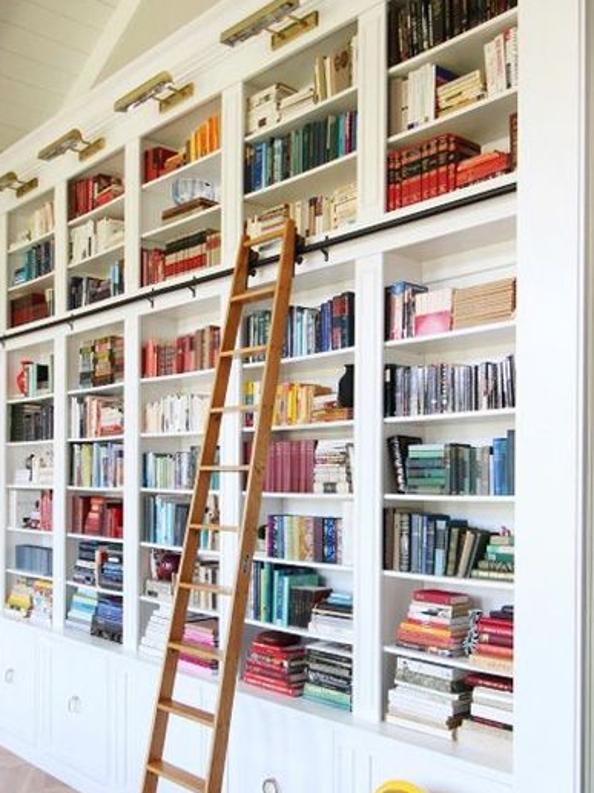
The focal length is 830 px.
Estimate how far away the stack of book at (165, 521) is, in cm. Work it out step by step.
Edge pixels: (165, 497), (165, 547)
Real span ~ 24.0 cm
Span in pixels = 547 - 497 = 50 px
Distance = focal length * real span / span in pixels = 830 * 24.0 / 50 = 398.4 cm
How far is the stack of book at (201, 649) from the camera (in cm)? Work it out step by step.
Edge pixels: (199, 616), (200, 672)
Real span ~ 24.6 cm
Span in pixels = sqrt((200 - 199)**2 + (672 - 616)**2) = 56 px
Distance = focal length * real span / span in pixels = 830 * 24.6 / 56 = 364.6 cm
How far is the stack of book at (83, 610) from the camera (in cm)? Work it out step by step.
Edge pixels: (86, 587), (77, 629)
Real span ~ 23.3 cm
Span in pixels = sqrt((86 - 77)**2 + (629 - 587)**2) = 43 px
Distance = focal length * real span / span in pixels = 830 * 23.3 / 43 = 449.7 cm
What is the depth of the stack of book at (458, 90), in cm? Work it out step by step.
Edge pixels: (436, 103), (484, 83)
Real span ~ 16.7 cm
Span in pixels = sqrt((484 - 436)**2 + (103 - 83)**2) = 52 px
Distance = focal length * real span / span in pixels = 830 * 16.7 / 52 = 266.6 cm
